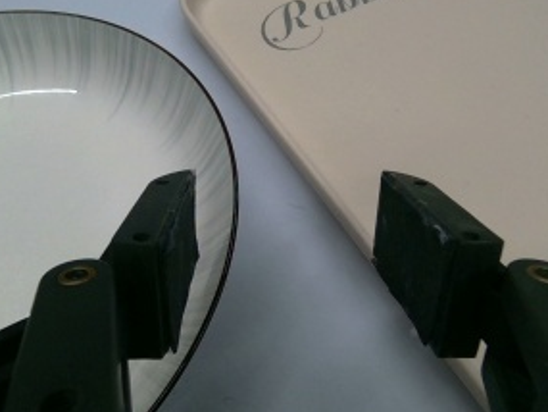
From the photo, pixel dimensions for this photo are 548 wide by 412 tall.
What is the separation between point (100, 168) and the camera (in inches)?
6.03

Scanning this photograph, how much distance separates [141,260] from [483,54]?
0.178 metres

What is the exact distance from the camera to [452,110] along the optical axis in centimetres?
16.9

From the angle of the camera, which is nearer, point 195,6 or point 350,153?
point 350,153

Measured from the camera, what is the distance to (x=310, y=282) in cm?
13.6

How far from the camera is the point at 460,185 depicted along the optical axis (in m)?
0.151

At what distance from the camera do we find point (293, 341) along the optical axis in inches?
4.97

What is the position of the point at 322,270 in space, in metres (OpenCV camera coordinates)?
(0.016, 0.021, 0.137)

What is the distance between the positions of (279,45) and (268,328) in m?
0.126

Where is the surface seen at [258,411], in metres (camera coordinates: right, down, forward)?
(-0.004, 0.057, 0.116)

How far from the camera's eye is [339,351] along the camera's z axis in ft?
0.409

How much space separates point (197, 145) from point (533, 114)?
13.3 cm

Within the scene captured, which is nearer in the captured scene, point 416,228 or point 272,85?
point 416,228

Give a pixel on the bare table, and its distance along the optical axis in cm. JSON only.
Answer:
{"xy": [275, 262], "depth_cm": 13.9}

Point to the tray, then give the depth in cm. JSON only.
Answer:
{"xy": [468, 99], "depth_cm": 17.2}

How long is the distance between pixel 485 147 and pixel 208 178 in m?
0.105

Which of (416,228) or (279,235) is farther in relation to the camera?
(279,235)

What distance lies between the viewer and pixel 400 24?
0.195m

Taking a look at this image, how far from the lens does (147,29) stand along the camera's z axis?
0.199 m
